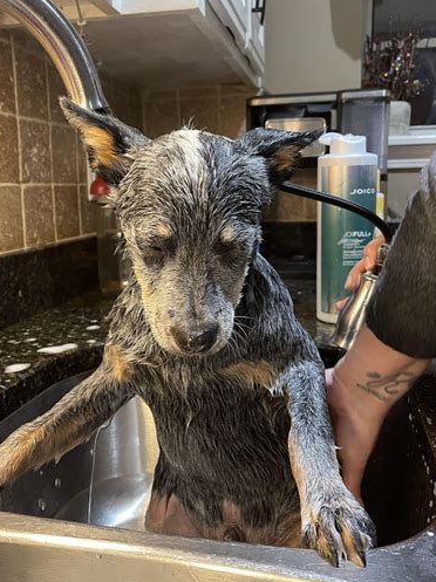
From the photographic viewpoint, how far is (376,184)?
3.94 feet

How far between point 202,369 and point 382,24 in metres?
2.18

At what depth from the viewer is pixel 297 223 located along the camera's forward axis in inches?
83.8

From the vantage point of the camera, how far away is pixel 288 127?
1.75 m

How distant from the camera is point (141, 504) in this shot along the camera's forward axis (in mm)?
1029

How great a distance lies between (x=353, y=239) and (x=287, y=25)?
1.49 meters

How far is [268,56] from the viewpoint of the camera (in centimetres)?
234

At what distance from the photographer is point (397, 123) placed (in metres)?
2.25

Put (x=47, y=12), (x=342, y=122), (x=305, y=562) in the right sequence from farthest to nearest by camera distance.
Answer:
(x=342, y=122) > (x=47, y=12) > (x=305, y=562)

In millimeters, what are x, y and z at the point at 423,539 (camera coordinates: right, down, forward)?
(180, 217, 517)

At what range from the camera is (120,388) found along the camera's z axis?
0.72 meters

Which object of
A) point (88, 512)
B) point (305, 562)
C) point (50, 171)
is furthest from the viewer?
point (50, 171)

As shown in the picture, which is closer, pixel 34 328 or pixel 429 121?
pixel 34 328

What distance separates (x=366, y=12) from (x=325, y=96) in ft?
2.61

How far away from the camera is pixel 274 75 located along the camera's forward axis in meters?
2.34

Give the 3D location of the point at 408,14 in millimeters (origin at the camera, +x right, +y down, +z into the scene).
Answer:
(802, -1166, 2405)

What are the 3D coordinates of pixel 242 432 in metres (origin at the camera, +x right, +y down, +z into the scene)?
(0.03, 0.18, 0.72)

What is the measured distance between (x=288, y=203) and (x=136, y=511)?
4.53ft

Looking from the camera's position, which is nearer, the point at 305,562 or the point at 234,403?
the point at 305,562

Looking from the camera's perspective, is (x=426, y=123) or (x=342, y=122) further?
(x=426, y=123)

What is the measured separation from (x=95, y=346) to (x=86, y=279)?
49 cm

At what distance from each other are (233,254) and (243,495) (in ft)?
1.07

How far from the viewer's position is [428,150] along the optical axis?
2.26 metres
